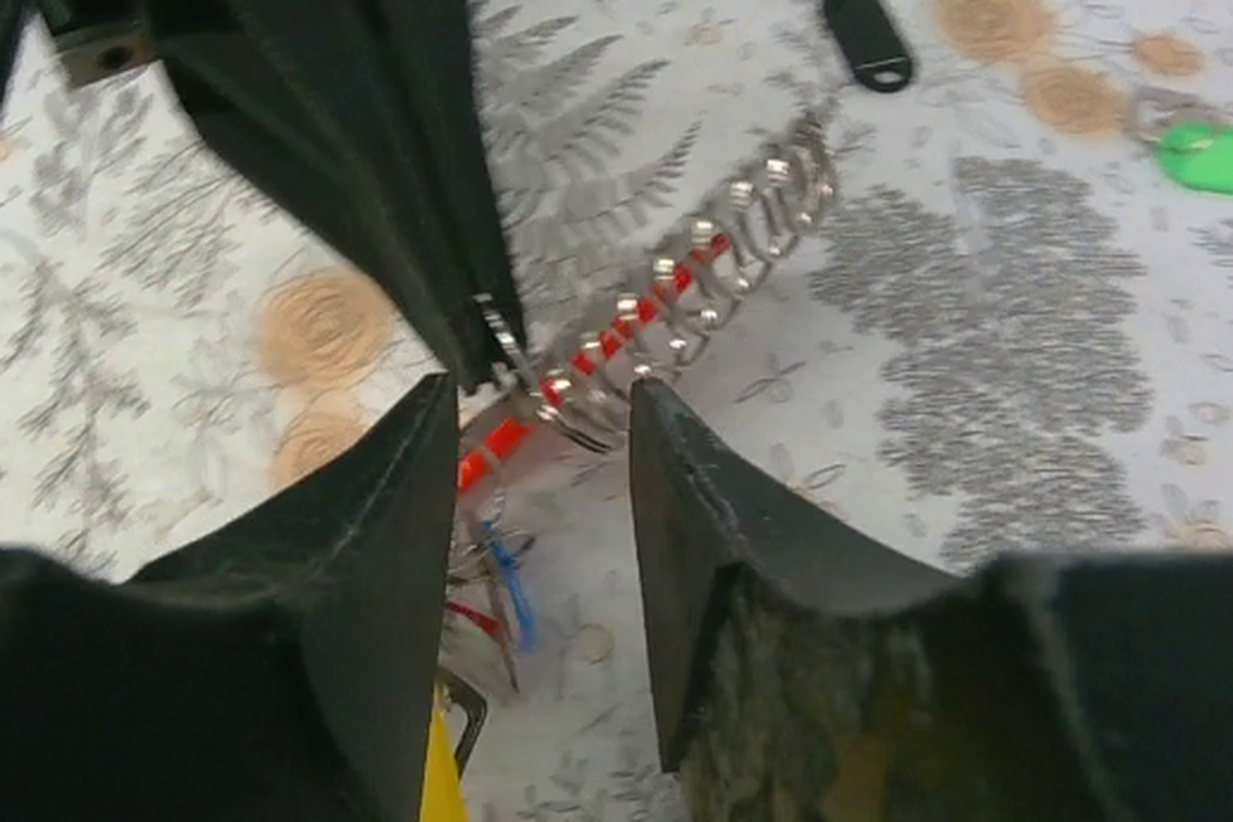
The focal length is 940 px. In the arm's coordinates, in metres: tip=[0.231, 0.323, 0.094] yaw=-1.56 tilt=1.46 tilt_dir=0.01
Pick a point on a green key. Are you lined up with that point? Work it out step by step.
Green key: at (1210, 156)
Where the gripper would land if lowered vertically: (569, 565)
Gap right in the picture ≈ 0.187 m
Gap up in the picture ≈ 0.112 m
Picture right, in the arm's axes = (cos(yaw), sin(yaw)) = (cos(-1.56), sin(-1.56)) = (0.011, -1.000)
Picture up, in the arm's axes = (-sin(yaw), cos(yaw)) = (1.000, 0.011)
Move = gap right · picture right + gap up · picture up = 0.187 · (0.011, -1.000) + 0.112 · (1.000, 0.011) = (0.114, -0.186) m
Target = tip + move = (0.231, 0.323) + (0.114, -0.186) = (0.345, 0.137) m
Distance to move = √(0.114² + (-0.186)²) = 0.218 m
Lined up (within 0.02 m)? 0.218 ≥ 0.02, so no
